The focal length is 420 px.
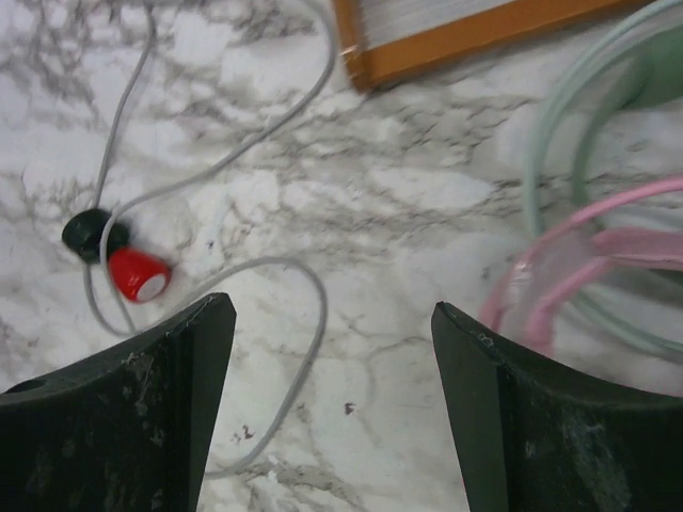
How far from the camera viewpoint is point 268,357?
292mm

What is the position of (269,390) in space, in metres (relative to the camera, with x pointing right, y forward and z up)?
(-0.053, 0.291, -0.092)

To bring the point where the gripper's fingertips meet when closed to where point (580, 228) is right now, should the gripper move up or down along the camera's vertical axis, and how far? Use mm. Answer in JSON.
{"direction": "up", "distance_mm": 31}

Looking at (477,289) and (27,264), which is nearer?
(477,289)

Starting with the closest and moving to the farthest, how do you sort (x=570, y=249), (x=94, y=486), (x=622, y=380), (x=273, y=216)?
(x=94, y=486), (x=570, y=249), (x=622, y=380), (x=273, y=216)

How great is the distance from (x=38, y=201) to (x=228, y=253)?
0.205m

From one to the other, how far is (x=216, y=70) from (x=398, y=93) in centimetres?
14.4

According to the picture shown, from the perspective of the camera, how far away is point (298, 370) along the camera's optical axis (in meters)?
0.285

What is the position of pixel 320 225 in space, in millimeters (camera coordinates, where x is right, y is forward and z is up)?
(-16, 284, 23)

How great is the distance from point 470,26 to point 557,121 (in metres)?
0.074

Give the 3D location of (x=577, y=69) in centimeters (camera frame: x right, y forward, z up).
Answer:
(13.0, 23.1, 10.6)

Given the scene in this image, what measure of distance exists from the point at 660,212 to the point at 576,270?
11.1cm

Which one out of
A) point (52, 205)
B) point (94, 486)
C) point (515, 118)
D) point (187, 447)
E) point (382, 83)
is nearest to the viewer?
point (94, 486)

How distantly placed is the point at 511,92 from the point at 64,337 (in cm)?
39.2

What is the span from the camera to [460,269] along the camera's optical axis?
0.835 feet

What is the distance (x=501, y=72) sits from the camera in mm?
251

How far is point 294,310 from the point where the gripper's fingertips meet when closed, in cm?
14.2

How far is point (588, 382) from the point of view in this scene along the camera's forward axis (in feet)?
0.249

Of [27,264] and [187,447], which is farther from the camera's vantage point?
[27,264]

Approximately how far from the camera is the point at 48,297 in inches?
14.19

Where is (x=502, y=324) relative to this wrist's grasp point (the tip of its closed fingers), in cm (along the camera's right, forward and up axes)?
(7.5, 3.3, -0.9)

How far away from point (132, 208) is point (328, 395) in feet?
0.705

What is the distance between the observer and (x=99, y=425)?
0.234 ft

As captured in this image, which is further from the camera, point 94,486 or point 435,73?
point 435,73

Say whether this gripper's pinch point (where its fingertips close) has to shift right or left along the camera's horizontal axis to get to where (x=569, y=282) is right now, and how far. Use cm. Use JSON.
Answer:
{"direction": "right", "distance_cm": 9.1}

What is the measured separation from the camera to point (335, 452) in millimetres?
274

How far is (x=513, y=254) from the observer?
0.805ft
